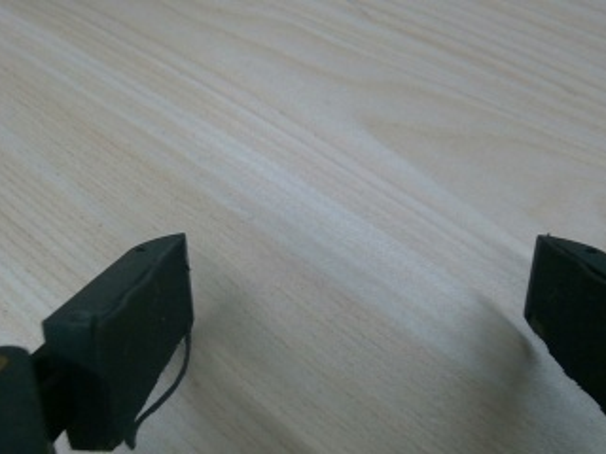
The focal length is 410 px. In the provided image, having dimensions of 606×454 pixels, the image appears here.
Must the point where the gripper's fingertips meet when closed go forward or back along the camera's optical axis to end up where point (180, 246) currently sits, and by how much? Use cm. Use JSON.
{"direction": "back", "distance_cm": 2.9}

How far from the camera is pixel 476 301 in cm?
10.5

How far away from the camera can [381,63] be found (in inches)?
5.99

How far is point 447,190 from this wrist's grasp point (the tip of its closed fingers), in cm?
3.6

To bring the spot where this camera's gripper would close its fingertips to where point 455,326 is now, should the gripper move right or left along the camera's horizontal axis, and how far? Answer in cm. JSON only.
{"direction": "right", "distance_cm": 2.4}

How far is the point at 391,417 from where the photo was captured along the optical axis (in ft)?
0.304

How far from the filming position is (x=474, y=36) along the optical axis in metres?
0.159

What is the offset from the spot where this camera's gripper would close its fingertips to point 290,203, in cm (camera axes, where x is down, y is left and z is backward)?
(-1.3, 1.8, -1.0)

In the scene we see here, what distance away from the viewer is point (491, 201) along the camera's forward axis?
0.396ft

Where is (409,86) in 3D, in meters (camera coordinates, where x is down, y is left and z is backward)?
(-0.051, -0.038, -0.146)

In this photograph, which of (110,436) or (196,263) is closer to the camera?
(110,436)

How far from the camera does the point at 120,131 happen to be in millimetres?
139

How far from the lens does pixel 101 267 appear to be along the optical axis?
4.48 inches

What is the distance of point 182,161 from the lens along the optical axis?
13.1 centimetres

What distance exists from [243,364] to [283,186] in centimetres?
5.3

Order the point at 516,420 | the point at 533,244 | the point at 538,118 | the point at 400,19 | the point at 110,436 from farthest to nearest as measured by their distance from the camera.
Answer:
the point at 400,19 → the point at 538,118 → the point at 533,244 → the point at 516,420 → the point at 110,436

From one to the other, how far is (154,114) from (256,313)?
0.080 metres

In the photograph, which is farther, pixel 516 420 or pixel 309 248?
pixel 309 248

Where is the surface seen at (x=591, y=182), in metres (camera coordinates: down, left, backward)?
(-0.014, -0.090, -0.123)

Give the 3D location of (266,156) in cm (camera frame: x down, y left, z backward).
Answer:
(-2.3, 1.2, -13.1)

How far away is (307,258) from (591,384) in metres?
0.069

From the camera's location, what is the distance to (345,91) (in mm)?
145

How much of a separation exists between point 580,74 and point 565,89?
0.038 feet

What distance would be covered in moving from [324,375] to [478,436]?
0.037 meters

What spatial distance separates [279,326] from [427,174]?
6.4 centimetres

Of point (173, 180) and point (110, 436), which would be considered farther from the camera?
point (173, 180)

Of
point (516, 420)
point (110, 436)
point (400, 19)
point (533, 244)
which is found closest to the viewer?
point (110, 436)
